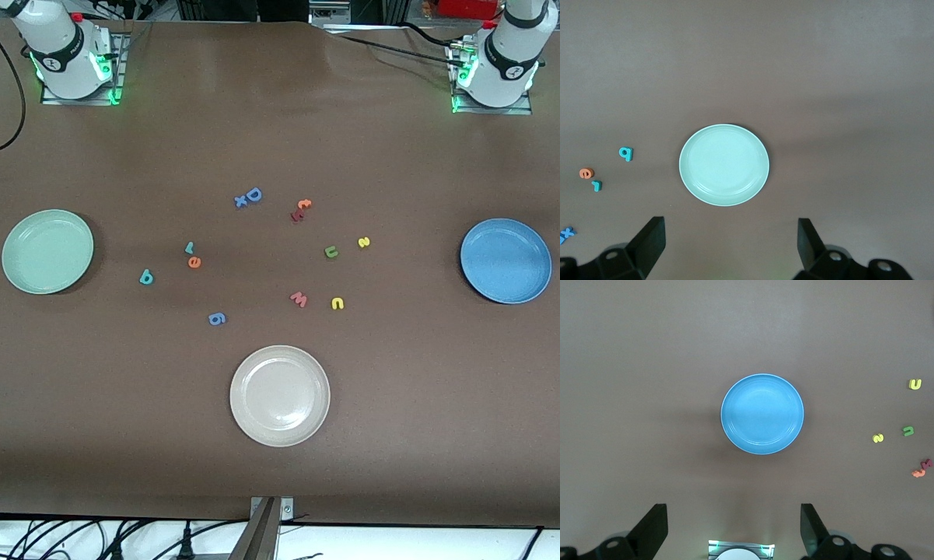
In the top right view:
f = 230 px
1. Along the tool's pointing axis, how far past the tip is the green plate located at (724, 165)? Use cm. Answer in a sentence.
In the gripper's forward direction, the gap from the tips to the green plate located at (724, 165) measures 35.7 cm.
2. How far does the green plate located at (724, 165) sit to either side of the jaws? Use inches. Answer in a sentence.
To line the gripper up with the green plate located at (724, 165), it needs to move 1.6 in to the left.
